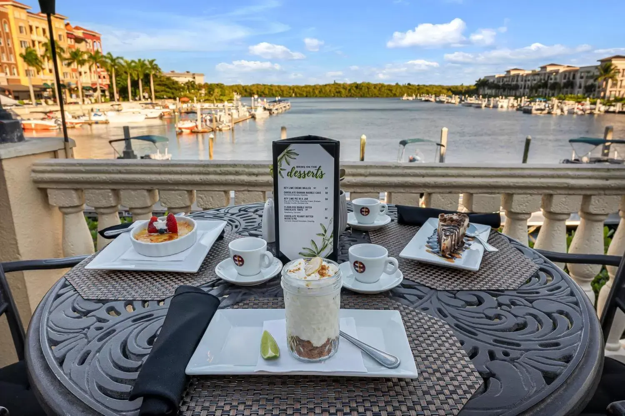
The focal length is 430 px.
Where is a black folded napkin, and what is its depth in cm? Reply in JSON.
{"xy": [433, 212], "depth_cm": 114.4}
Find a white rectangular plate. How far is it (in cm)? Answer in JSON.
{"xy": [247, 332], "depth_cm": 62.1}
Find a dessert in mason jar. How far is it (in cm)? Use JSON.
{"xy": [312, 307], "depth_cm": 56.3}
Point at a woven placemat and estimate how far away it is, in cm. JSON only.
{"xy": [351, 392], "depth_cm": 52.9}
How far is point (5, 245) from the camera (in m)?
1.39
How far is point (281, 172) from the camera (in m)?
0.80
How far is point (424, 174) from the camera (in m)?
1.43
